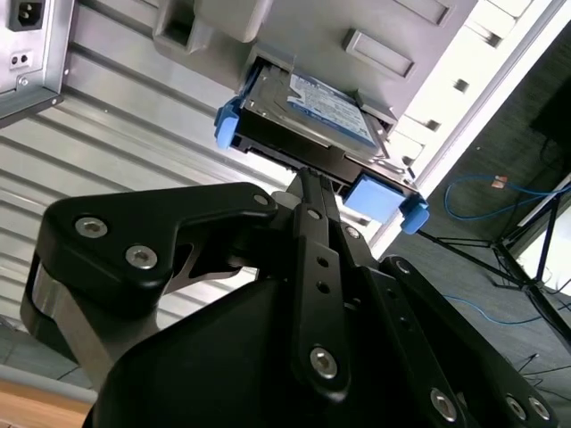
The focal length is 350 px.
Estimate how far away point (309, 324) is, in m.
0.07
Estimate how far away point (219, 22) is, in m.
0.16
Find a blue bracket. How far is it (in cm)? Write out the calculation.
Location: (371, 198)
Opposite edges: (352, 188), (427, 219)
Apparent size = sqrt((427 - 352)^2 + (219 - 188)^2) = 81 px
True size ≈ 4.2 cm
Depth = focal length * true size / apparent size = 350 * 4.2 / 81 = 18.1 cm
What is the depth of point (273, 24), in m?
0.28
